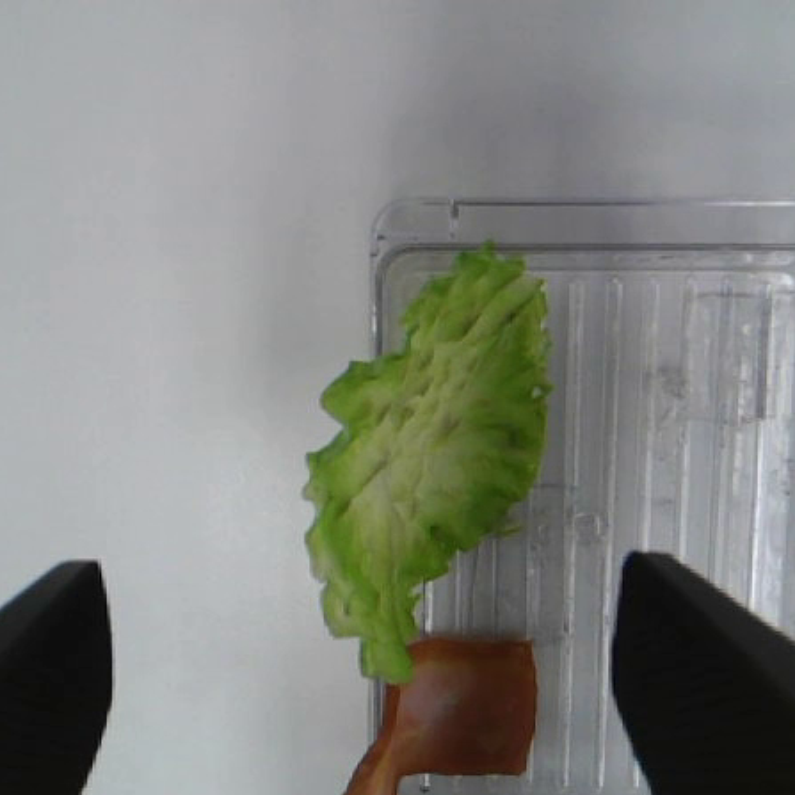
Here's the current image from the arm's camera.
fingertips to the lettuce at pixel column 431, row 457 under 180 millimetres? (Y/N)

Y.

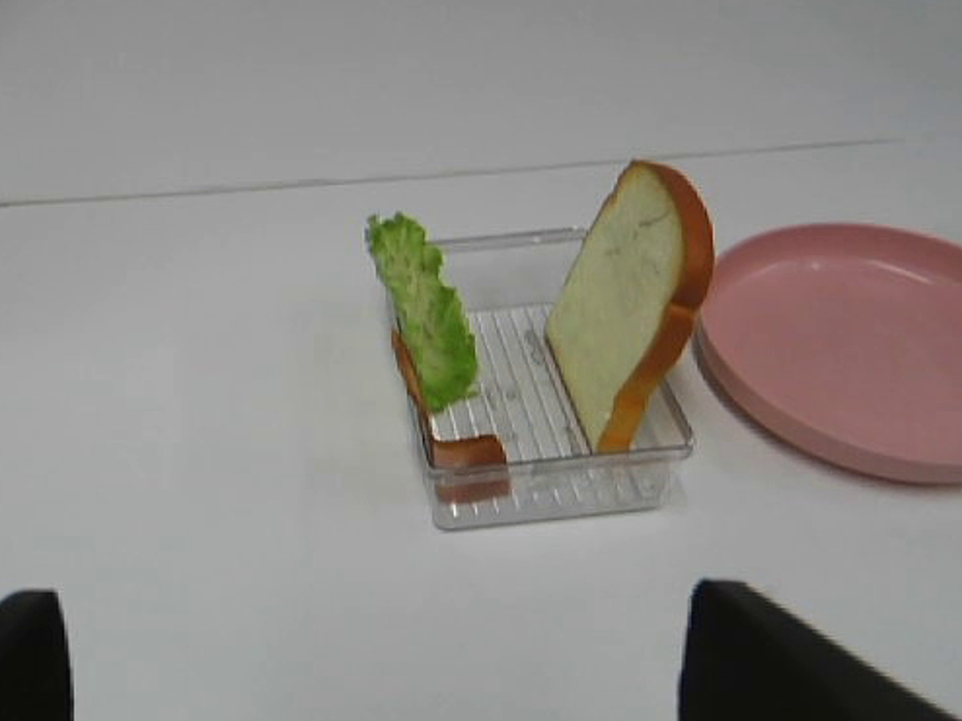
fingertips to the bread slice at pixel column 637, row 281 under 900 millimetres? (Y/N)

Y.

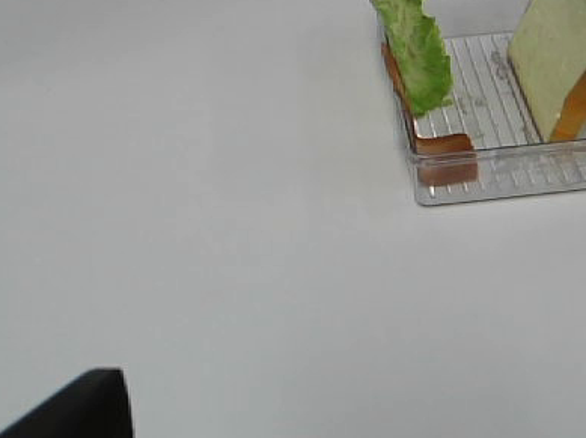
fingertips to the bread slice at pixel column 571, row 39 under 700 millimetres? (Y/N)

Y.

